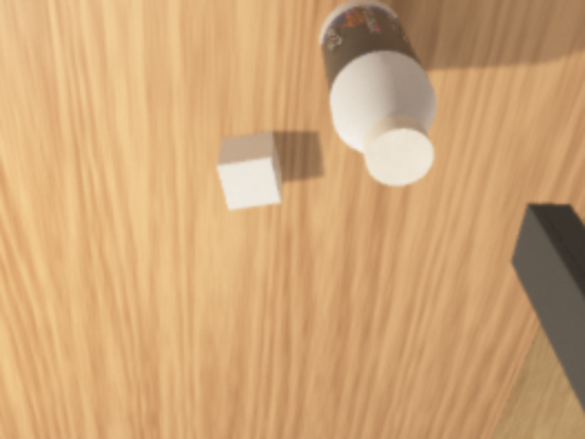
- distance from camera to the block at pixel x=249, y=169? Tell me briefly.
- About 407 mm.
- So how far away from us is pixel x=258, y=278 in this picture? Tell me briefly.
- Maybe 521 mm.
- So how much further back is pixel x=442, y=393 than pixel x=442, y=291, then? Tell me briefly.
- I'd say 85 mm.
- Tell me: pixel x=176, y=329 or the bottle at pixel x=377, y=89, which is nearer the camera? Tell me briefly.
- the bottle at pixel x=377, y=89
- Can you tell how far pixel x=202, y=169 is from the camera? Tell me briefly.
- I'd say 451 mm.
- Report the depth value at pixel x=490, y=178. Tell me briefly.
- About 462 mm.
- Calculate the distance from the block at pixel x=249, y=169 to the bottle at pixel x=377, y=89. Tell me briefly.
- Somewhere around 144 mm.
- distance from camera to pixel x=74, y=69? Tell me briefly.
- Pixel x=74, y=69 sits about 398 mm away.
